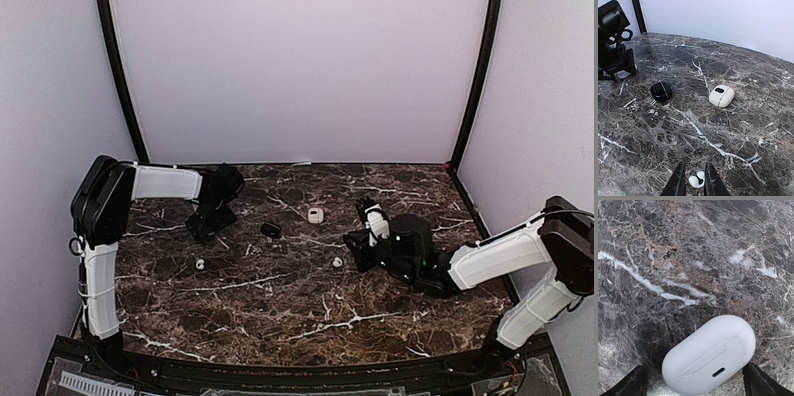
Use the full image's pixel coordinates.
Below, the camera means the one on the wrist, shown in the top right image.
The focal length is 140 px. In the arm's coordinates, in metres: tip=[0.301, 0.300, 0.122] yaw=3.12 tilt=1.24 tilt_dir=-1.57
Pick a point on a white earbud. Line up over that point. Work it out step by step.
White earbud: at (697, 180)
Going straight down, the gripper lands at: (700, 190)
Error right in the image ≈ -0.003 m
Error up in the image ≈ 0.014 m
Image right, in the arm's axes = (cos(yaw), sin(yaw)) = (cos(3.12), sin(3.12)) = (-1.000, 0.022)
Image up, in the arm's axes = (-sin(yaw), cos(yaw)) = (-0.022, -1.000)
Move = error right × image right + error up × image up = -0.003 × (-1.000, 0.022) + 0.014 × (-0.022, -1.000) = (0.003, -0.014) m
New position = tip + move = (0.301, 0.300) + (0.003, -0.014) = (0.304, 0.286) m
Length of the move = √(0.003² + (-0.014)²) = 0.014 m
Lined up before moving (within 0.02 m)? 0.014 < 0.02, so yes
